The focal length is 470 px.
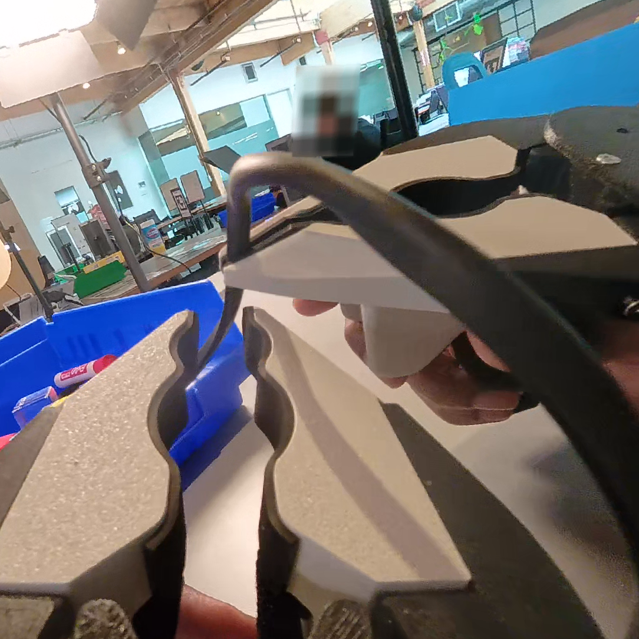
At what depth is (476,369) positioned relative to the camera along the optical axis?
0.178 m

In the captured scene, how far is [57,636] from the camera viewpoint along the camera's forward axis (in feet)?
0.168

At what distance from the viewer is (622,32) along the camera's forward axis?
0.750 metres

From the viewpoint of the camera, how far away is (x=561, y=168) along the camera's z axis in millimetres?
172

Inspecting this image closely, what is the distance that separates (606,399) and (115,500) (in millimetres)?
65

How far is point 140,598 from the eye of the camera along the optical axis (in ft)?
0.211

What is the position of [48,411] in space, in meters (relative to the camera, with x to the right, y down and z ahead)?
(-0.054, 0.018, 0.083)

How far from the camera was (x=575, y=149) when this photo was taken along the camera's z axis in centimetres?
16.7

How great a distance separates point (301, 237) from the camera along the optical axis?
131 millimetres

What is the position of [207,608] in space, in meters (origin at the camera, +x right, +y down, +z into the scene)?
(-0.048, 0.121, 0.182)

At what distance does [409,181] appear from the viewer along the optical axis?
15.5 centimetres

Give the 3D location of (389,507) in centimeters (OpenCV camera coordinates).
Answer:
(1.0, 3.0, 7.5)

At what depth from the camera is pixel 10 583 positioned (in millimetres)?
53
